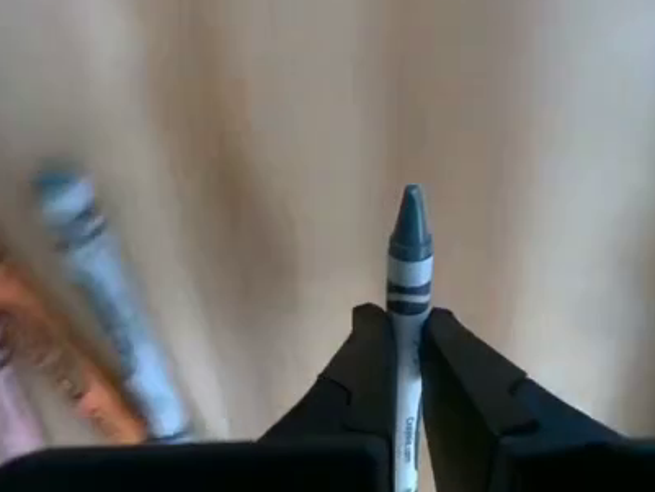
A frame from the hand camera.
Q: If I drew a straight line from point column 224, row 154 to the grey-blue crayon near column 407, row 299, how long would it be? Round it.
A: Around 0.05 meters
Q: If I drew a straight line from point column 619, row 87 to point column 92, row 38, how long would it be? Round it.
A: Around 0.11 meters
Q: If I drew a straight line from point column 368, row 371 to point column 61, row 373, how long would it be? Round it.
A: Around 0.09 meters
Q: If I drew a straight line from point column 59, row 116 to point column 472, row 56, how long would it be? Round it.
A: Around 0.08 meters
Q: Which is the more distant of point column 224, row 154 and point column 368, row 371?
A: Point column 224, row 154
Q: how far away is the grey-blue crayon near column 407, row 299 from the camera in this shot
Round it.
A: Around 0.10 meters
Q: I'd like the distance from the camera to point column 59, row 116. Round it.
A: Around 0.10 meters
